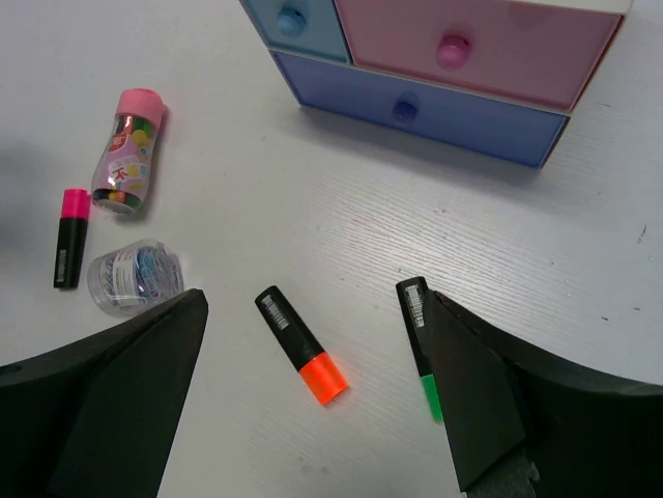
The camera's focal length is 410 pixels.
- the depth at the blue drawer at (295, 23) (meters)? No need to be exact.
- About 0.27 meters.
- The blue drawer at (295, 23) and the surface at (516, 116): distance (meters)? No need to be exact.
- It's about 0.16 meters.
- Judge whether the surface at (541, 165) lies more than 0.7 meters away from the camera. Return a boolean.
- False
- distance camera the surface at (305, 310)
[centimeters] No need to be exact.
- Its depth is about 35 centimeters.
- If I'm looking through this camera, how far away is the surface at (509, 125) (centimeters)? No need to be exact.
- 29 centimeters, roughly.
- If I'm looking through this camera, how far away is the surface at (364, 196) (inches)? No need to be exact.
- About 14 inches from the camera.
